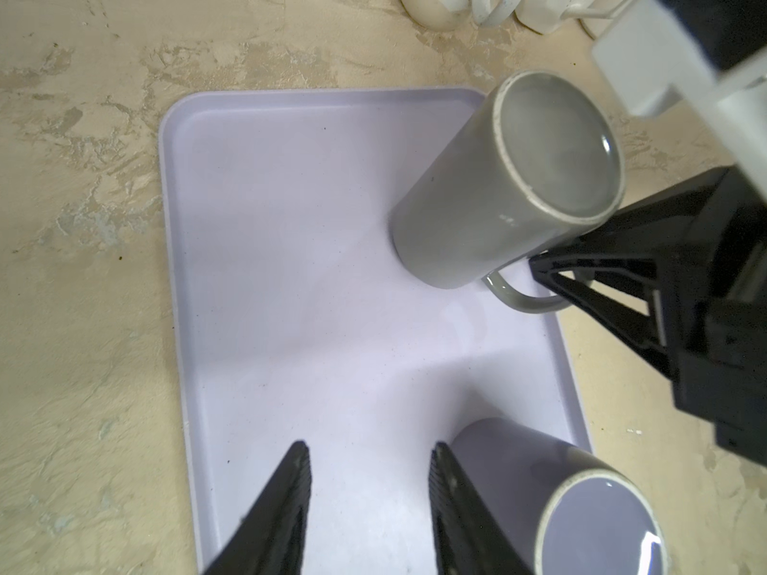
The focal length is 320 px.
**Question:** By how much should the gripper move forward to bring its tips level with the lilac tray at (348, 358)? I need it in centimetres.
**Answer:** 11.6 cm

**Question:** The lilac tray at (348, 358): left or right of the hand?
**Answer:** Left

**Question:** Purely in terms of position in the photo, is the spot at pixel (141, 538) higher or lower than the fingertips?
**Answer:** Lower

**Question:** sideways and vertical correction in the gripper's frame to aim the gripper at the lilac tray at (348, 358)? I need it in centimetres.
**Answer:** Left 1.5 cm / down 6.0 cm

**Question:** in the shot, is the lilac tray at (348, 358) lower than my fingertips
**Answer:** No

